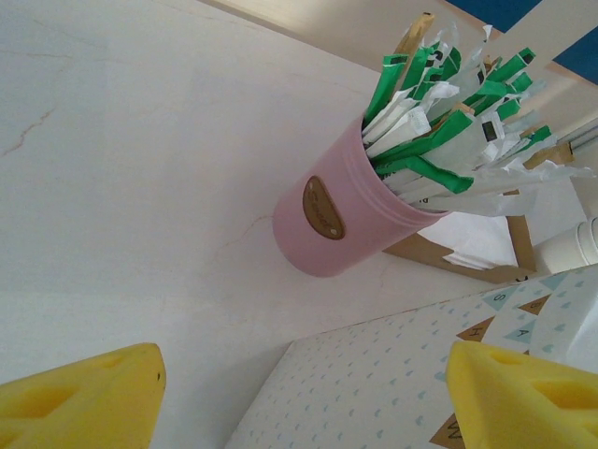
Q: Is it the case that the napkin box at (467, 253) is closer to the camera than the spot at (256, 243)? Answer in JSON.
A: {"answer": false}
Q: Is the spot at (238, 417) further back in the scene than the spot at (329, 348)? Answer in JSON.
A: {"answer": true}
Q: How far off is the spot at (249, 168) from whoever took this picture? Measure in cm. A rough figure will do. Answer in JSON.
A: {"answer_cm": 39}
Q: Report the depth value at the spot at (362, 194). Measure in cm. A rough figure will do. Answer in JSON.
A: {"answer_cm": 27}
